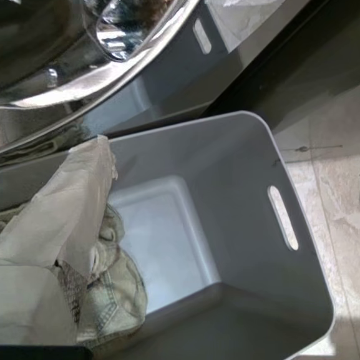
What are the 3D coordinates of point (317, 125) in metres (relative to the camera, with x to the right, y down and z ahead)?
(0.169, -0.066, 0.485)

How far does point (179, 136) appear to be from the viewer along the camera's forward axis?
424mm

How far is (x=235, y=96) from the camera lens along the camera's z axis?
0.451 m

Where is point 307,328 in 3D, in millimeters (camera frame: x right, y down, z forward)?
(138, 159, 428)

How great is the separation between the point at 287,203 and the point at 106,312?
0.304m

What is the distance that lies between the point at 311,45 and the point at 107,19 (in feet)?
0.683

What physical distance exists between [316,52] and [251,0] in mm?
185

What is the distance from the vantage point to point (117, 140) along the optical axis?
37.1cm

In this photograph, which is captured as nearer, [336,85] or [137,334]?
[336,85]

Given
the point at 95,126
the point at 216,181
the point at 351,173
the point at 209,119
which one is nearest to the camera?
the point at 95,126

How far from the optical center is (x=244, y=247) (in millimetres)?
554

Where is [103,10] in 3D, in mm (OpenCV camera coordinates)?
(-34, -76, 184)

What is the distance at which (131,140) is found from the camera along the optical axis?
383mm

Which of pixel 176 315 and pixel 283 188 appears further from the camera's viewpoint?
pixel 176 315

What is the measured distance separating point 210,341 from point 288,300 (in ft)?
0.362

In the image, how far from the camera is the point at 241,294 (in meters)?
0.596

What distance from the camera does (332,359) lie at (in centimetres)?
71.0

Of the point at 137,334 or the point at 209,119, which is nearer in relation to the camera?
the point at 209,119

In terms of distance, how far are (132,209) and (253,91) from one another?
0.310 m

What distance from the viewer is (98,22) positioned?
18.8cm

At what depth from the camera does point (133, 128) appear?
15.37 inches

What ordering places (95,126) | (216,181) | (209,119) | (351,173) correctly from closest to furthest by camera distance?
(95,126) → (209,119) → (216,181) → (351,173)

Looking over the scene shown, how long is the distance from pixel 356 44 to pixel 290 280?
0.899ft
